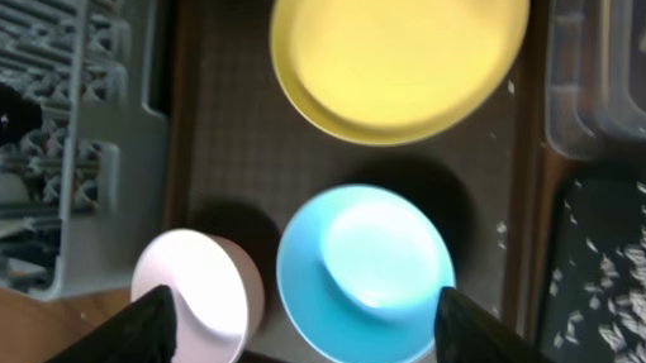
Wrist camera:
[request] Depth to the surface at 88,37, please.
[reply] 31.4 cm
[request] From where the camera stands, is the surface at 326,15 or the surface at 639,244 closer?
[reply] the surface at 639,244
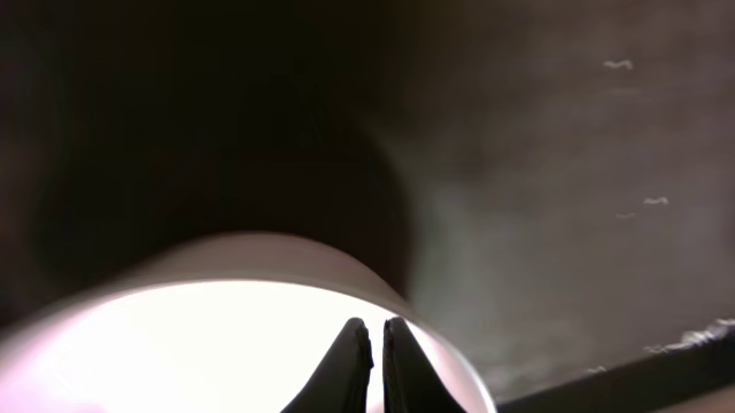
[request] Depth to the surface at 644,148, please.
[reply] 11.9 cm
